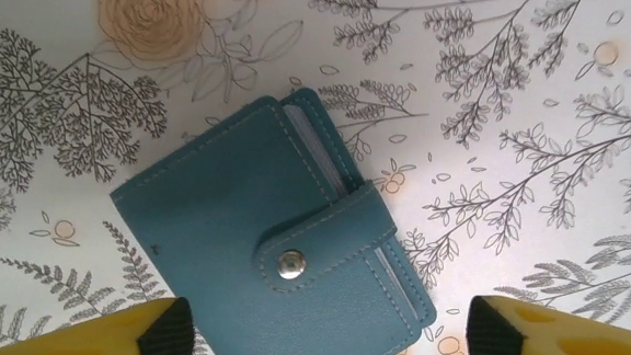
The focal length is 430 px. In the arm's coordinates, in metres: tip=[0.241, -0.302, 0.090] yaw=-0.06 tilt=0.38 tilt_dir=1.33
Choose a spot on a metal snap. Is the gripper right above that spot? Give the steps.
Metal snap: pixel (290, 265)
Going straight down, the gripper lands at: (317, 251)
Error right in the picture: about -0.009 m
Error up in the picture: about -0.005 m
Picture right, in the arm's axes = (cos(yaw), sin(yaw)) = (cos(-0.06), sin(-0.06)) = (0.998, -0.060)
Picture up, in the arm's axes = (-sin(yaw), cos(yaw)) = (0.060, 0.998)
Move = error right * picture right + error up * picture up = -0.009 * (0.998, -0.060) + (-0.005) * (0.060, 0.998) = (-0.009, -0.004) m
New position = tip + move = (0.241, -0.302) + (-0.009, -0.004) = (0.232, -0.306) m
Distance to move = sqrt((-0.009)^2 + (-0.004)^2) = 0.010 m
Lined up (within 0.02 m)? 0.010 < 0.02, so yes
